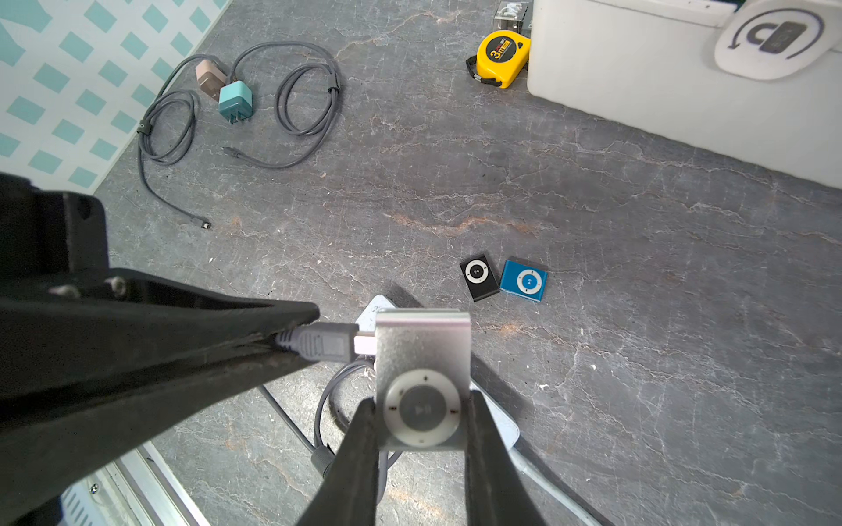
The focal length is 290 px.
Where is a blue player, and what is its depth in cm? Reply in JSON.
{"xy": [524, 279], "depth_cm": 28.8}
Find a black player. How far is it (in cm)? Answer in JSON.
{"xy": [478, 276], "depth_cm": 30.4}
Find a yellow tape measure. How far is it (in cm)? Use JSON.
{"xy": [504, 57], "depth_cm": 34.2}
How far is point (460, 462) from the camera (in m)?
0.27
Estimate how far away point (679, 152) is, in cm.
29.5
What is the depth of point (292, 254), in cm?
37.5
